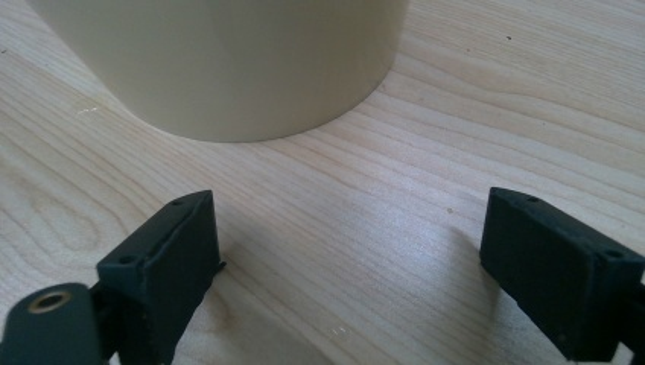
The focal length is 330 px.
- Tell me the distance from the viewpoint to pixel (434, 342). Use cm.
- The camera is 9.0 centimetres from pixel (434, 342).
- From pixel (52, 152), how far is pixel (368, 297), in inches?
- Estimated: 4.8 inches.
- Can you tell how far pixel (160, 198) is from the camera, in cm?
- I'd estimate 11.1 centimetres.
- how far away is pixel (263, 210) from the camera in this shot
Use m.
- That's 0.109 metres.
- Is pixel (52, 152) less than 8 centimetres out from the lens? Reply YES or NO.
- NO
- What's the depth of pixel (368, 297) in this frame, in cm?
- Roughly 9.6 centimetres from the viewpoint.
